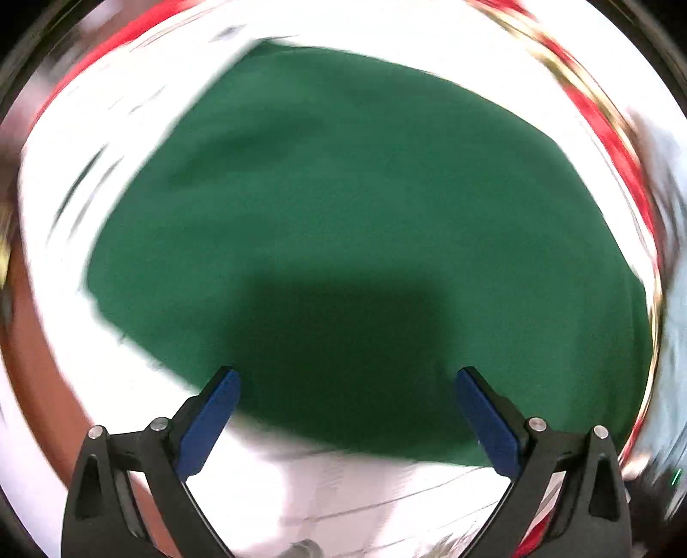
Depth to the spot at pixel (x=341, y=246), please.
The spot at pixel (x=341, y=246) has a depth from the camera of 123 millimetres.
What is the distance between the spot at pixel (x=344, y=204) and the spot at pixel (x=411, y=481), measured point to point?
The distance from the spot at pixel (x=344, y=204) to the spot at pixel (x=411, y=481) is 146 millimetres.
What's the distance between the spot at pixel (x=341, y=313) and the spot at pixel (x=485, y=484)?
A straight line from the spot at pixel (x=341, y=313) to the spot at pixel (x=485, y=484) would be 135 millimetres long.
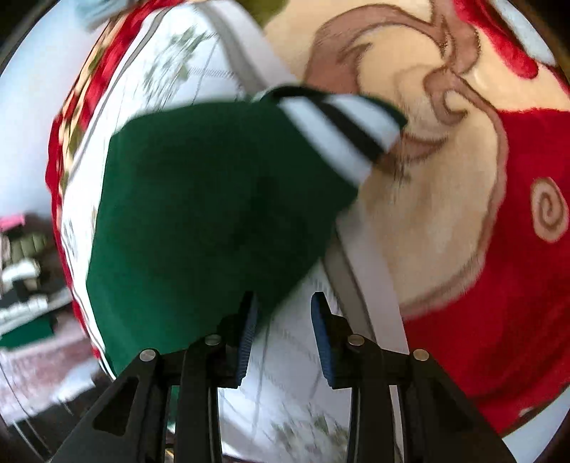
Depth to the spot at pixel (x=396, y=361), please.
The spot at pixel (x=396, y=361) has a depth from the camera of 67 millimetres.
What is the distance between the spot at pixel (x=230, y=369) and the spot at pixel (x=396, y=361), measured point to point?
The distance from the spot at pixel (x=230, y=369) to the spot at pixel (x=396, y=361) is 63 millimetres.
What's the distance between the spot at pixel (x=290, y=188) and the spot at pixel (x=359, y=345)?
A straight line from the spot at pixel (x=290, y=188) to the spot at pixel (x=359, y=345) would be 80 millimetres long.
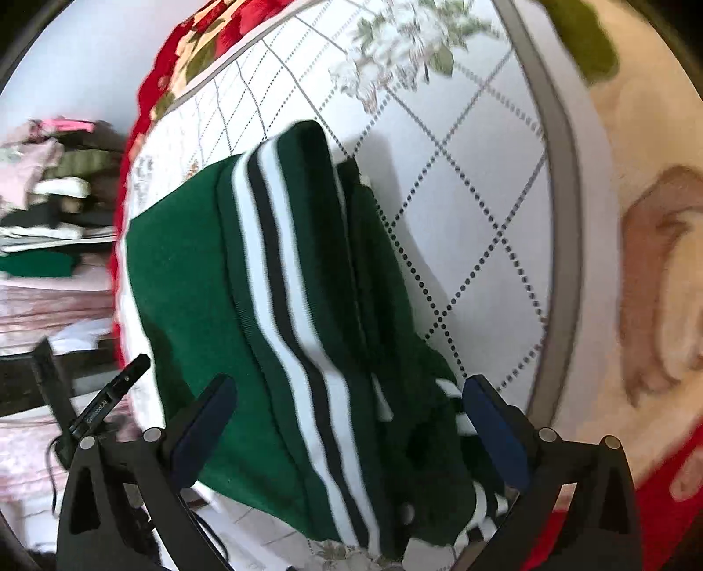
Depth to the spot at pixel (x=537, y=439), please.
The spot at pixel (x=537, y=439) has a depth from the camera of 58 millimetres.
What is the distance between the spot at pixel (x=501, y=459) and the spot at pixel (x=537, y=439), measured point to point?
The distance from the spot at pixel (x=501, y=459) to the spot at pixel (x=537, y=439) is 16 millimetres.
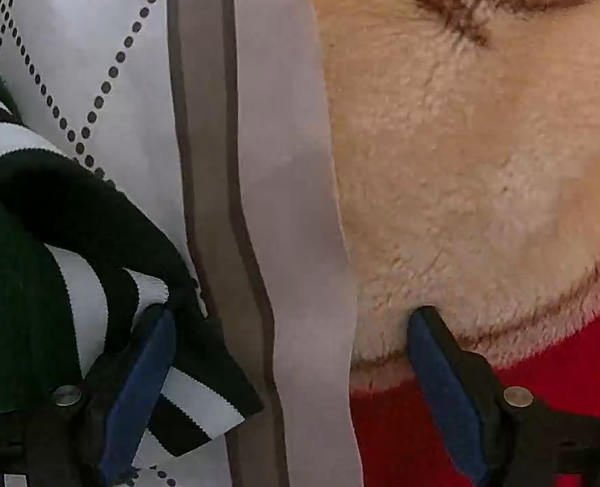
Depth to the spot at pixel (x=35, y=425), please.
The spot at pixel (x=35, y=425) has a depth from the camera of 59 millimetres.
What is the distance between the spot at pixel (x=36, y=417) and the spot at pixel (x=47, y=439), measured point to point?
The distance from the spot at pixel (x=36, y=417) to the spot at pixel (x=47, y=439) is 7 millimetres.
